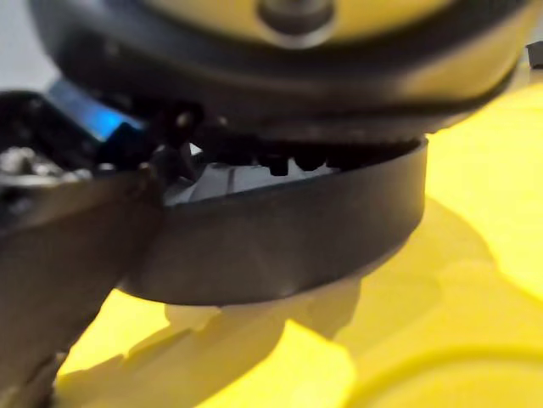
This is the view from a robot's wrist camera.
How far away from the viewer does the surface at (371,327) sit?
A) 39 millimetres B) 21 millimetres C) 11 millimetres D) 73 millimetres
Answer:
D
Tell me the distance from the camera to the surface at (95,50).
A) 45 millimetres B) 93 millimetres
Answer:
A
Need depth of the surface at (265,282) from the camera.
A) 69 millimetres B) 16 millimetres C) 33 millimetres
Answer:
A
